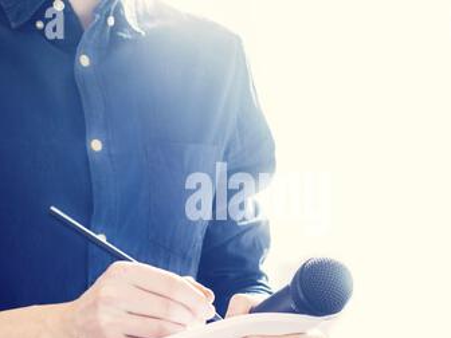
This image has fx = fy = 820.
Q: Distance of point (46,93) relative to the pen located at (101,242)?
1) 0.186 metres 2) 0.381 metres
A: 1) 0.186 metres
Q: Could you estimate how far the pen located at (101,242) is from the camera?
1) 0.333 metres 2) 0.609 metres
A: 2) 0.609 metres
Q: How far does point (67,83) lie from the point of view of this shot?
1) 0.501 metres 2) 0.735 metres 3) 1.079 metres 4) 0.341 metres
A: 2) 0.735 metres
Q: In this picture, how far from the camera is point (31,268)?
1) 0.341 metres 2) 0.697 metres
A: 2) 0.697 metres
